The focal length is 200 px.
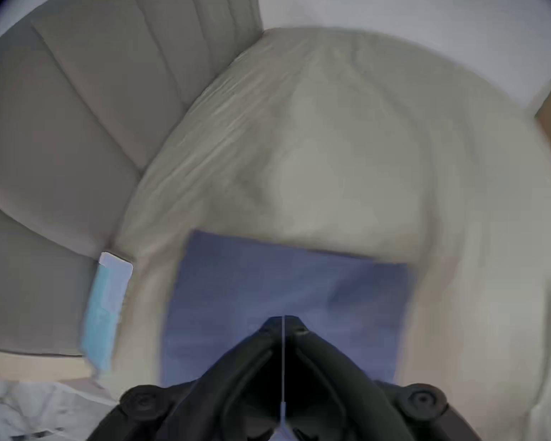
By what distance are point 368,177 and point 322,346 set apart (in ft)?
0.729

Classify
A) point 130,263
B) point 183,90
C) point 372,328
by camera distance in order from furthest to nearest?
point 183,90, point 130,263, point 372,328

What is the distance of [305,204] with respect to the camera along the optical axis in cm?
22.8

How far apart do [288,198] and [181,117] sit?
0.936 feet

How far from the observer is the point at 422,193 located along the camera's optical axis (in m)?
0.223

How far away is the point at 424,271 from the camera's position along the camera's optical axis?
183mm

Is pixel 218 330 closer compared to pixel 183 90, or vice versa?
pixel 218 330

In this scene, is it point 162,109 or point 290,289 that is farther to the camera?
point 162,109

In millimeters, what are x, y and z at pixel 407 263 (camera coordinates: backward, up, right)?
(-189, -46, 146)

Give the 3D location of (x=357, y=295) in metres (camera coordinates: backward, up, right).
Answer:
(-0.178, -0.073, 0.080)

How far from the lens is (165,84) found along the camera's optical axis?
272 mm

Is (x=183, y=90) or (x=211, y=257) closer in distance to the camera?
(x=211, y=257)

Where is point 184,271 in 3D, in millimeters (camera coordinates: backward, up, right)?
(-206, -55, -101)

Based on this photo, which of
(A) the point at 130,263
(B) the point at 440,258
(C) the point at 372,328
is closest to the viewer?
(C) the point at 372,328

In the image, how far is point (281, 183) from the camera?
243 mm

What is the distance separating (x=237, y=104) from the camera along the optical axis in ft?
1.075

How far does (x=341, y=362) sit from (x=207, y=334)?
15.9 centimetres

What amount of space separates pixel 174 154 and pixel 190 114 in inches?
4.30

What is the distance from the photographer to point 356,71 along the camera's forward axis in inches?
14.05

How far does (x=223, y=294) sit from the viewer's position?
189 mm

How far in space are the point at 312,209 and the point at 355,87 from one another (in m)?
0.295

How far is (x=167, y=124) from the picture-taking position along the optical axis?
31.2 centimetres

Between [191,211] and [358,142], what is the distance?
0.245 meters
